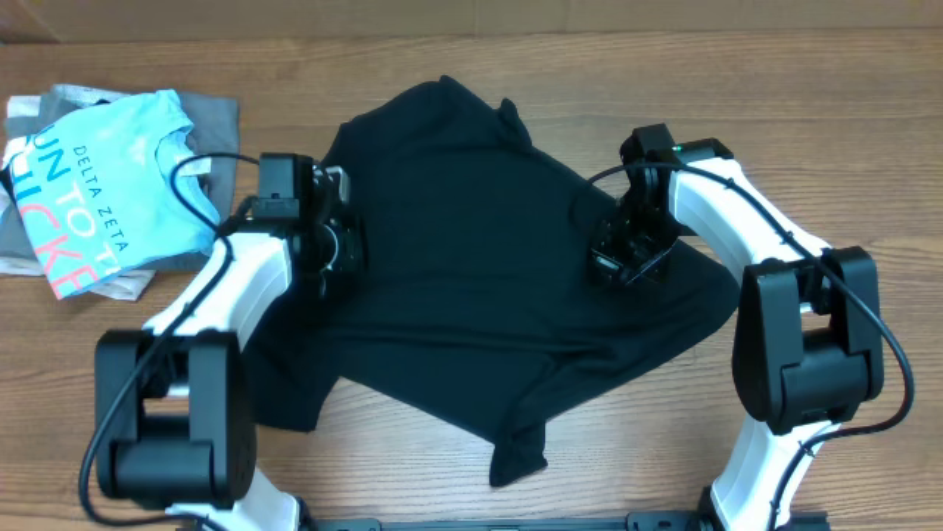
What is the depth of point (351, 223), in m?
0.82
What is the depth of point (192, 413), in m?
0.45
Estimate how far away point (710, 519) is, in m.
0.70
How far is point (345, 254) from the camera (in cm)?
82.0
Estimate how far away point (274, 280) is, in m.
0.61
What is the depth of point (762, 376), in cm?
50.5
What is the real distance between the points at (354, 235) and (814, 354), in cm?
51.7
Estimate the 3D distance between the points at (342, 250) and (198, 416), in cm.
38.5
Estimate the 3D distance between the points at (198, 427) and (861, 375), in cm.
47.7
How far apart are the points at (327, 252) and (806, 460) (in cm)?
53.2
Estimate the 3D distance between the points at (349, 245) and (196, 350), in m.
0.38
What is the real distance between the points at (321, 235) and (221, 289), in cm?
24.7
